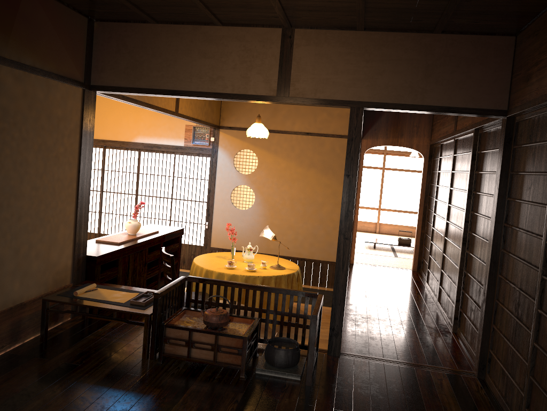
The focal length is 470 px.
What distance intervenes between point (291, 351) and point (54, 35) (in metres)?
2.96

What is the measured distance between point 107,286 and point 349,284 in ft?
10.8

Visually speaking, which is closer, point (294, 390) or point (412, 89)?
point (294, 390)

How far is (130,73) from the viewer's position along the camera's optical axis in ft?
13.3

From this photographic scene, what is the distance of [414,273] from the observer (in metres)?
7.35

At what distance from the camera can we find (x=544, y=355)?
2504mm

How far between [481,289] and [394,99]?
1791 millimetres

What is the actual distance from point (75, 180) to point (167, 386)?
1.95 m

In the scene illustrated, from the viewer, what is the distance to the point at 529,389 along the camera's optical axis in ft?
8.78

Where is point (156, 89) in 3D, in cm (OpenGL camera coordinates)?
(-99, 86, -401)

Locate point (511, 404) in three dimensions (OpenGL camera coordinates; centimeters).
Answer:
(155, -138, -308)

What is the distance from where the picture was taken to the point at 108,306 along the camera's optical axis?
3.54 metres

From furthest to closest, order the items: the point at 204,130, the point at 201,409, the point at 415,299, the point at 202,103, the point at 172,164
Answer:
the point at 172,164 → the point at 204,130 → the point at 202,103 → the point at 415,299 → the point at 201,409

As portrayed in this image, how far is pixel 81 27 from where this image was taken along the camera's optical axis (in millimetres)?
3947

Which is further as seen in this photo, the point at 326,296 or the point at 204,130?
the point at 204,130

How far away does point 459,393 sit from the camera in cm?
336

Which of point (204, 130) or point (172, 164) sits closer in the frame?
point (204, 130)

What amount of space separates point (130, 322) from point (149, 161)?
23.8 feet

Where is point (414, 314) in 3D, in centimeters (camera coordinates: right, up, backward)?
(154, -134, -515)

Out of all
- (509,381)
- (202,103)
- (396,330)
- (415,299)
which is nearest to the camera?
(509,381)

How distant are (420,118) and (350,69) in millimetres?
4014

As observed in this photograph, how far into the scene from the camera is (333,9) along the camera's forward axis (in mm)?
3290

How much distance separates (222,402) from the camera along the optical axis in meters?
2.95
